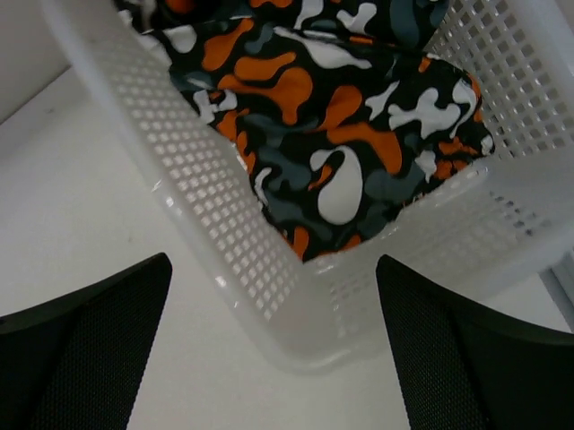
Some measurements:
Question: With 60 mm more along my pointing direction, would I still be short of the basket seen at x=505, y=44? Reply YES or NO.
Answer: YES.

